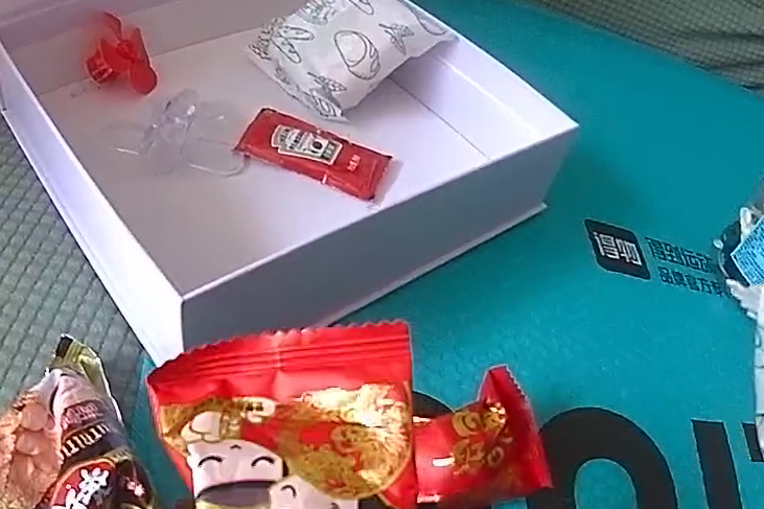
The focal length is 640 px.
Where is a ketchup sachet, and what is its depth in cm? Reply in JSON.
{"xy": [314, 155], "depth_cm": 31.1}
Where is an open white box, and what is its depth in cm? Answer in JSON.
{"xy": [359, 259], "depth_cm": 24.3}
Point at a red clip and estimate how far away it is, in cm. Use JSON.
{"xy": [118, 55], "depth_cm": 32.0}
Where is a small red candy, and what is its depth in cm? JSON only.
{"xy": [481, 443], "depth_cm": 21.9}
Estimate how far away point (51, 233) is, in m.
0.279
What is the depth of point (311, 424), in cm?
11.7
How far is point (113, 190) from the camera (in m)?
0.290
